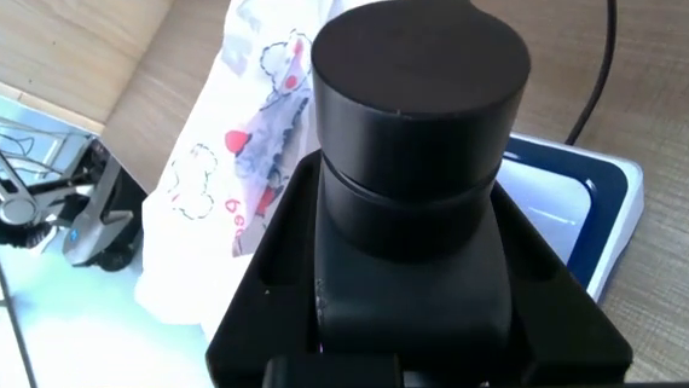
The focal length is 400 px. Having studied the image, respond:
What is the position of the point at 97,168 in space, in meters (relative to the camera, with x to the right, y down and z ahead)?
(-1.063, -0.110, 1.711)

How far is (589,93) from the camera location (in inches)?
10.00

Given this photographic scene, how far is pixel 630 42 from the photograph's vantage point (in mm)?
248

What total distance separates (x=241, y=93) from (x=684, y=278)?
38.8 centimetres

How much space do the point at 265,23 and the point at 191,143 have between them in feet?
0.47

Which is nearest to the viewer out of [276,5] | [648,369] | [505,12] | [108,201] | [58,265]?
[648,369]

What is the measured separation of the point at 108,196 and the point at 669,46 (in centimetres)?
180.2

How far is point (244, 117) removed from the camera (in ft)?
1.36

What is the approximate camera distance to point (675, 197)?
0.21m

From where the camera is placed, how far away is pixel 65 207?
1718 mm

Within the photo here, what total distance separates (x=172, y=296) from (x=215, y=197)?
11.1cm

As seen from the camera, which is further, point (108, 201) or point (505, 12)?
point (108, 201)

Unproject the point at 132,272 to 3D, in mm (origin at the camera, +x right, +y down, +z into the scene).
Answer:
(-901, 334, 1700)

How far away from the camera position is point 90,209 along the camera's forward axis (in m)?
1.65

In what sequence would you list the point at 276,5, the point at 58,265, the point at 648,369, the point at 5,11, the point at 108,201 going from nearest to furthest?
1. the point at 648,369
2. the point at 276,5
3. the point at 5,11
4. the point at 108,201
5. the point at 58,265

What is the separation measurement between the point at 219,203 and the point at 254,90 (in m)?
0.13

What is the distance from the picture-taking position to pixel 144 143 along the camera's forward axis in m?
0.58

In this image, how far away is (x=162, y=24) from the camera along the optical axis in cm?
65.7

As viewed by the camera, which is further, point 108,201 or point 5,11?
point 108,201

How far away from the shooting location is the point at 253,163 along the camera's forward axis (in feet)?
1.33

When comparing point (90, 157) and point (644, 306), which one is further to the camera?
point (90, 157)

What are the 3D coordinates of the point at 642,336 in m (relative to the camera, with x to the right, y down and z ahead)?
(0.156, 0.075, 0.203)
